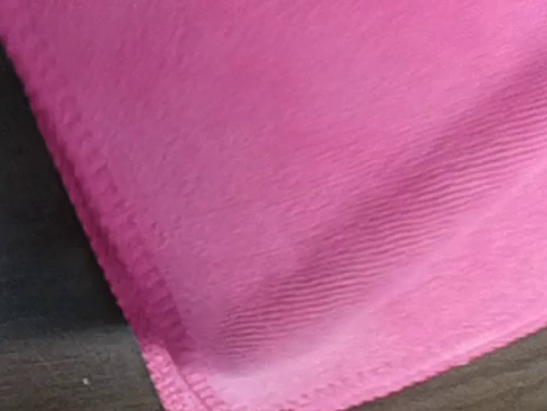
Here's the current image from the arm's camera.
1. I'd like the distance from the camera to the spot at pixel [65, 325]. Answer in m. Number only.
0.111
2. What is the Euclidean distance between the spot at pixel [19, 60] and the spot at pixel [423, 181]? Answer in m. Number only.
0.084
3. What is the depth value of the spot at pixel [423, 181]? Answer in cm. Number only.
10.8
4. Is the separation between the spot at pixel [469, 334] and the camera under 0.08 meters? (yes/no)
no
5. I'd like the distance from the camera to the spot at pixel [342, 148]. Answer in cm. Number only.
10.3
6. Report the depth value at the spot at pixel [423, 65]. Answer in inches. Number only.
3.9
